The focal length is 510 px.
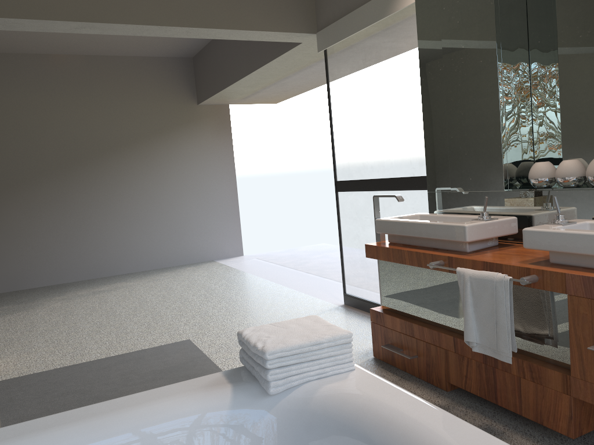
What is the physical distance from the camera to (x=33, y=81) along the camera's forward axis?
659 centimetres

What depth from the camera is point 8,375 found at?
3.41 m

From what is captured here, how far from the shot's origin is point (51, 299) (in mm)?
5848

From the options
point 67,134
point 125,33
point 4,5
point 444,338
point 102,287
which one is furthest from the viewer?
point 67,134

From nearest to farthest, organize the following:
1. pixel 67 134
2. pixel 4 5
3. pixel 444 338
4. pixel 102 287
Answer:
pixel 444 338, pixel 4 5, pixel 102 287, pixel 67 134

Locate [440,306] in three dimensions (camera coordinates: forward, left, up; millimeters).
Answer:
(2649, -739, -461)

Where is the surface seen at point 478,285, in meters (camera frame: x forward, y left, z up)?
(2.21, -0.78, -0.29)

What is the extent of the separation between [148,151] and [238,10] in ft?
12.3

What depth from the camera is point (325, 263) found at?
21.8 feet

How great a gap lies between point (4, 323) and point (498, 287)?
4.60 meters

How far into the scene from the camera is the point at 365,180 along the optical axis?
4009 millimetres

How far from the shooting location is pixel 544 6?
8.62 ft

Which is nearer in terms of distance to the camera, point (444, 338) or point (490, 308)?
point (490, 308)

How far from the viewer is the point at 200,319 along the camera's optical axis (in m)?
4.41

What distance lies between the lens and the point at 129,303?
5.26m

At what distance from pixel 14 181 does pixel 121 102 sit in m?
1.72

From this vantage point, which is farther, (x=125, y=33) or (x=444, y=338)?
(x=125, y=33)

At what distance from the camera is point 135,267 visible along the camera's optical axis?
7236 mm

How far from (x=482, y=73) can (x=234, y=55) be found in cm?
388

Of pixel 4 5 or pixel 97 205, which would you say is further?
pixel 97 205

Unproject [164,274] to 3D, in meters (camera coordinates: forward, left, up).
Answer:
(6.87, 1.77, -0.76)

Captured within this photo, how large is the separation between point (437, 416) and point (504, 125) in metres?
1.83

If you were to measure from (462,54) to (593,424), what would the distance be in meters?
1.92
